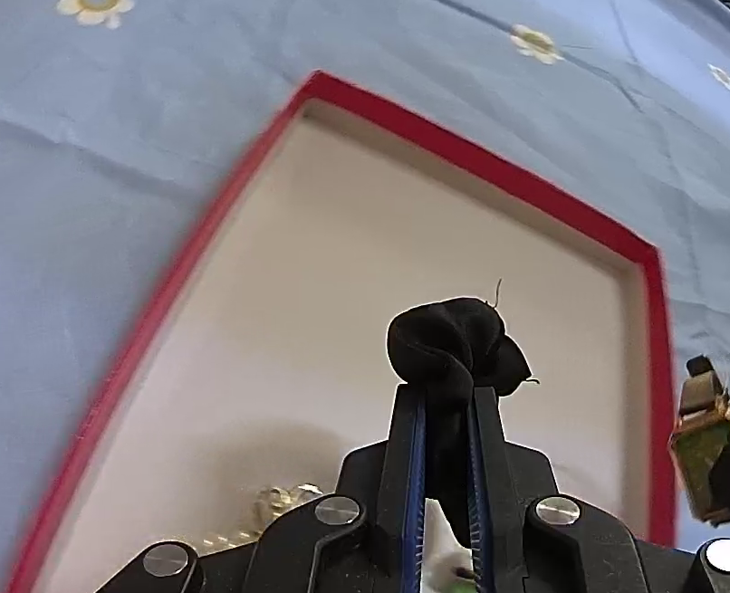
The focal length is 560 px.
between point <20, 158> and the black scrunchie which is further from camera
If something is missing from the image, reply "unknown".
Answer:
Point <20, 158>.
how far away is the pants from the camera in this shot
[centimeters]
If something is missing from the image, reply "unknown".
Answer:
unknown
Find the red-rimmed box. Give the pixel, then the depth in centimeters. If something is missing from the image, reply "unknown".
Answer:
<468, 177>, 28.2 cm
